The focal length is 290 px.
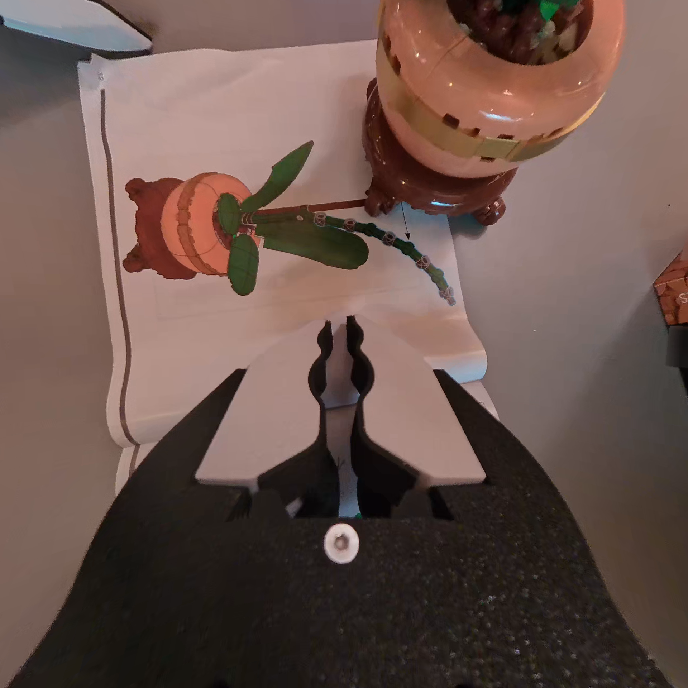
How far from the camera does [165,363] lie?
13.4 centimetres

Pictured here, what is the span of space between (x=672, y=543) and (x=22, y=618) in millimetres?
309

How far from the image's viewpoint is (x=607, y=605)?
4.6 cm

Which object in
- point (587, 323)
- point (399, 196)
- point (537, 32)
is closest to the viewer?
point (537, 32)

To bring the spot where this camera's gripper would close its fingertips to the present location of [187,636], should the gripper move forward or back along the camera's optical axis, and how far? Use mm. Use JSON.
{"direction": "back", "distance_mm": 103}

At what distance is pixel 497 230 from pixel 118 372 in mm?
207

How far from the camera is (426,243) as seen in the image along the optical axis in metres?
0.153

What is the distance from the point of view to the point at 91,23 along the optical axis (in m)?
0.131

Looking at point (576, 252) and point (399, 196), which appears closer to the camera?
point (399, 196)

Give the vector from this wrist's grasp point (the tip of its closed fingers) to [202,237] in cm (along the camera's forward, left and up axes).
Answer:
(0.2, 7.0, 4.3)

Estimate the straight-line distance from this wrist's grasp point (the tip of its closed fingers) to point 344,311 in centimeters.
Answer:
0.6

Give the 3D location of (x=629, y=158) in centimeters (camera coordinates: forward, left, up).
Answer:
(17.0, -16.8, 11.0)

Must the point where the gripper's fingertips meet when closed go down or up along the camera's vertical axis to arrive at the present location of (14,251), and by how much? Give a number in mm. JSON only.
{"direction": "up", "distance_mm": 34}

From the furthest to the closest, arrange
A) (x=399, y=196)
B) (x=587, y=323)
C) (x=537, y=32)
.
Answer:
1. (x=587, y=323)
2. (x=399, y=196)
3. (x=537, y=32)

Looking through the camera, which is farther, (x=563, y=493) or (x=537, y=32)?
(x=563, y=493)

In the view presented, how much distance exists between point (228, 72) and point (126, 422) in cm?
18.8

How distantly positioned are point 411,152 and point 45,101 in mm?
187

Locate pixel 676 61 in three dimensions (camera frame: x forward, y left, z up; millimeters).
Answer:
(179, -207, 176)

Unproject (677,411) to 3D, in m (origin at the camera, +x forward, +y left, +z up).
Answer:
(0.157, -0.181, -0.037)

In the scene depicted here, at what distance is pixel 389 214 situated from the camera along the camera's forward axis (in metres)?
0.154

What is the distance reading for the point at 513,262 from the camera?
159 mm

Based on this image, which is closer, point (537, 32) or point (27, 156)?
point (537, 32)

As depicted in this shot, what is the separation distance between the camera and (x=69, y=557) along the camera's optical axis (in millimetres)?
128

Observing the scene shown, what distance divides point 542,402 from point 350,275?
0.121 metres

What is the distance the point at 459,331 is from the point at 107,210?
187 millimetres

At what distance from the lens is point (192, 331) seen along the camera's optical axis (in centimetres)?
13.6

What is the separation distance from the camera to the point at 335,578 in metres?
0.045
